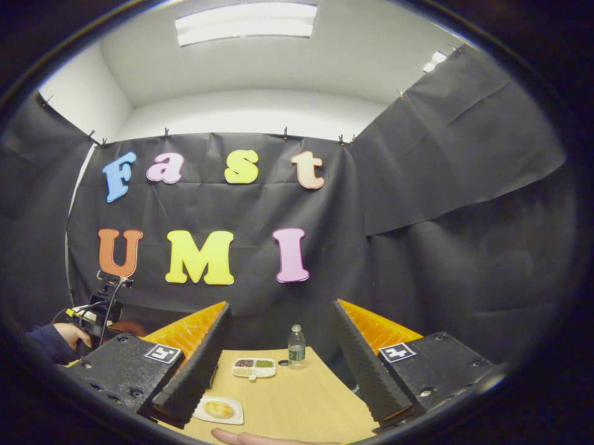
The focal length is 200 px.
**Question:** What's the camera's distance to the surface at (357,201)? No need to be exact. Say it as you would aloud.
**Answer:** One hundred fifteen centimetres

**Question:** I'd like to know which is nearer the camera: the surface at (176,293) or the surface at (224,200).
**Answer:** The surface at (176,293)

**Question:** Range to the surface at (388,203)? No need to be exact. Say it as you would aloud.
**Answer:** Ninety-three centimetres

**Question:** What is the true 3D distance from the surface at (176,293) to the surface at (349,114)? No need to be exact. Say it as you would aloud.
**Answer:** Two hundred nineteen centimetres

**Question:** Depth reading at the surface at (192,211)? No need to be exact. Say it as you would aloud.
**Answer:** Ninety-four centimetres

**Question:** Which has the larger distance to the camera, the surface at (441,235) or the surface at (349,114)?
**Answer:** The surface at (349,114)

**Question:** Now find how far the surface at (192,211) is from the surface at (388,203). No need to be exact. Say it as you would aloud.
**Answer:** One hundred one centimetres

